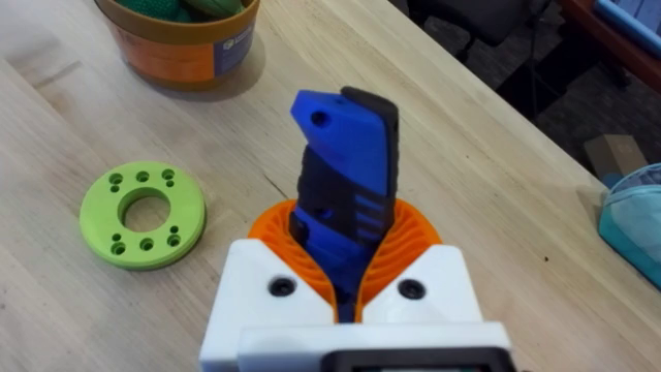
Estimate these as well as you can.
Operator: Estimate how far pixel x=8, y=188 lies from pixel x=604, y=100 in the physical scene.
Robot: 253.6 centimetres
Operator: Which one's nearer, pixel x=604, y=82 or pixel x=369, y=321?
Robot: pixel x=369, y=321
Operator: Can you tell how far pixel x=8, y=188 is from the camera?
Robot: 29.6 centimetres
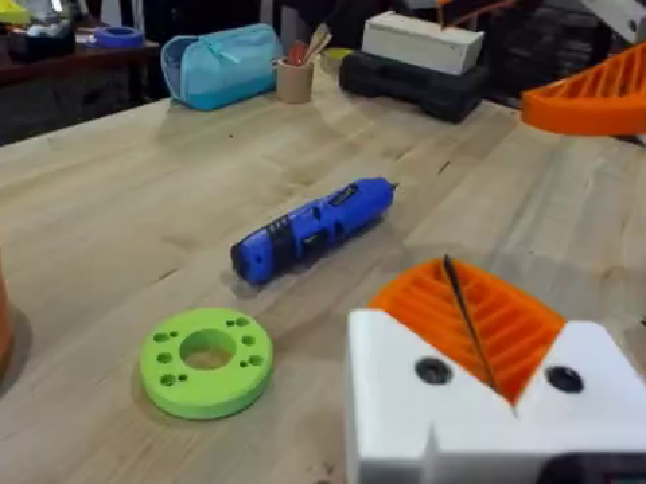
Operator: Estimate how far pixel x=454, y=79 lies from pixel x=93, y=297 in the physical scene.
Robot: 66.8 centimetres
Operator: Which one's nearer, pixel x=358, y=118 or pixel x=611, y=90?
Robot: pixel x=611, y=90
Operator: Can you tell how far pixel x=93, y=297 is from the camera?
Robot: 40.4 centimetres
